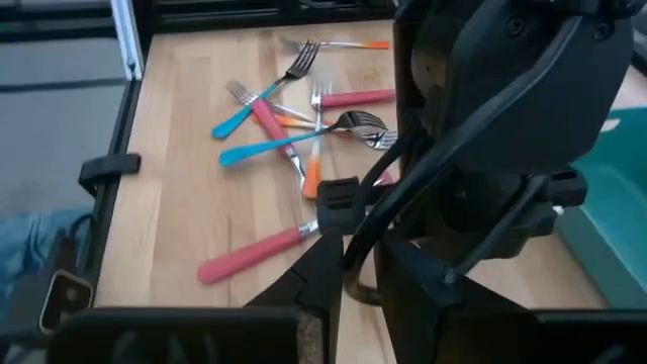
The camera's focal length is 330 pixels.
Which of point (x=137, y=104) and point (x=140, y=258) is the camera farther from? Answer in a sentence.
That's point (x=137, y=104).
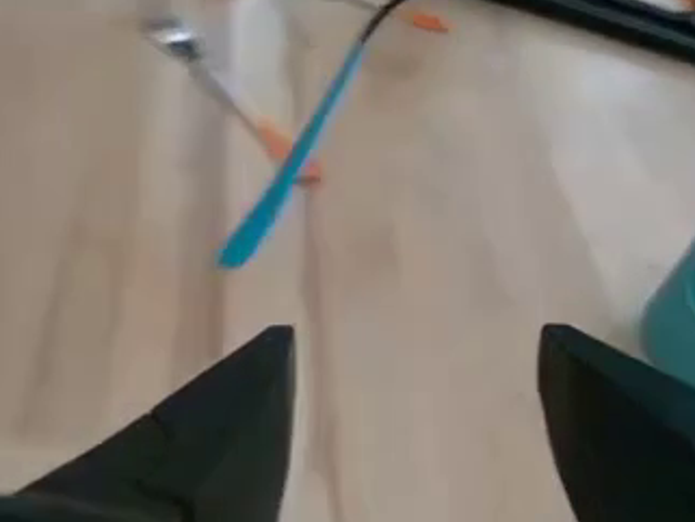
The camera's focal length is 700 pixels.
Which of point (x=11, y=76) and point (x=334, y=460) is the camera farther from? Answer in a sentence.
That's point (x=11, y=76).
